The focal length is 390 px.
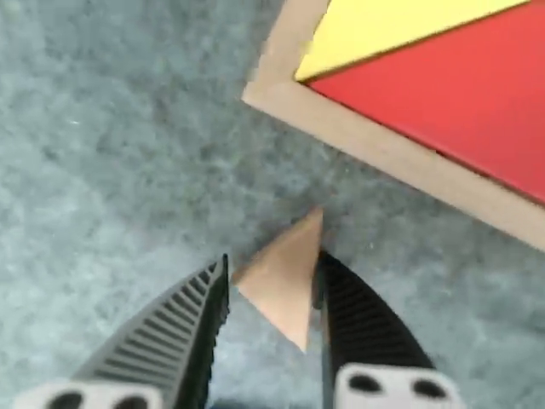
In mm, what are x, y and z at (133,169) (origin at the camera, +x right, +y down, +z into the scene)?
(-37, -9, 111)

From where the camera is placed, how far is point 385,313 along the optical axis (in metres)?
0.094

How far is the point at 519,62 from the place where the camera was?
9.0 centimetres

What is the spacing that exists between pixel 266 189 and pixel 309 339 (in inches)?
2.08

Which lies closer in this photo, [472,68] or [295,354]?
[472,68]

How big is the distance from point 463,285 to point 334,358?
6.0 cm

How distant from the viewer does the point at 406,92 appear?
3.67 inches

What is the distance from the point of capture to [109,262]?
0.120 m

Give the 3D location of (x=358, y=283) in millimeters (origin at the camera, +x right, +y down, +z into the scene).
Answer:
(25, 22, 104)

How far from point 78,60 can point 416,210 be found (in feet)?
0.330

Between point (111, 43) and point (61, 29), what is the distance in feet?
0.044

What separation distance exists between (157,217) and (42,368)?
73mm

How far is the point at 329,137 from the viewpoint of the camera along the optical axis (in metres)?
0.099

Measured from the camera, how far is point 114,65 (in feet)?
0.336

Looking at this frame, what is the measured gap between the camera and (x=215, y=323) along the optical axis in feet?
0.336

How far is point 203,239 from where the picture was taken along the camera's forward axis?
0.382ft

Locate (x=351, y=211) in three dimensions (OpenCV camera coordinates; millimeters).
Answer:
(25, 3, 111)

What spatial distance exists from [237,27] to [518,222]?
9.0 cm

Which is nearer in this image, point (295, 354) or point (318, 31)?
point (318, 31)

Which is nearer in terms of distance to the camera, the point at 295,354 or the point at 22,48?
the point at 22,48

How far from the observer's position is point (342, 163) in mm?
107
